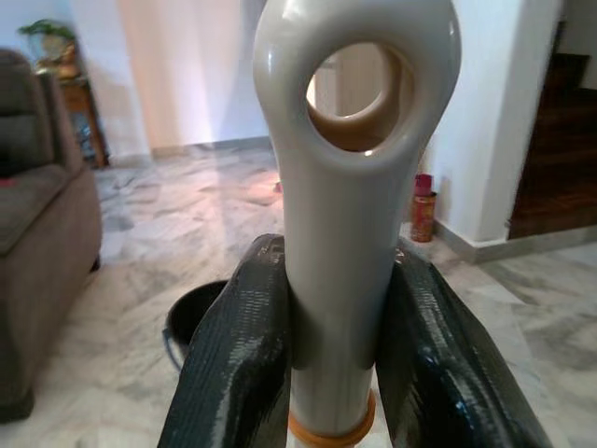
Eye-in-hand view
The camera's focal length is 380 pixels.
Q: Can you tell how far the surface at (326, 405) is from the camera? Round it. Tell me briefly.
A: Looks like 9 centimeters.
Q: Can you tell how far the surface at (421, 311) is from the camera? Round it. Tell me briefly.
A: Looks like 7 centimeters.
Q: Can you tell how far the surface at (377, 254) is from the camera? Round it. Tell me briefly.
A: Looks like 7 centimeters.
Q: Can you tell how far the surface at (368, 245) is from the camera? Round it. Tell me briefly.
A: Looks like 6 centimeters.
Q: Can you tell how far the surface at (364, 392) is from the camera? Round it. Tell me briefly.
A: Looks like 9 centimeters.
Q: Can you tell how far the surface at (418, 310) is from the camera? Round it. Tell me briefly.
A: Looks like 7 centimeters.
Q: Please tell me the depth of the surface at (384, 281) as seen from the camera. Round it. Tell me briefly.
A: 7 centimeters, roughly.
